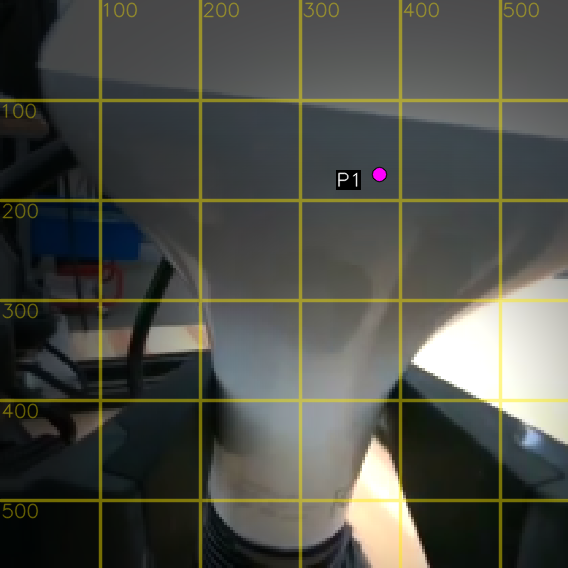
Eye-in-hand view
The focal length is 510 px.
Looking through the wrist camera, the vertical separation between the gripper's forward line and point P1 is 5 centimetres up.
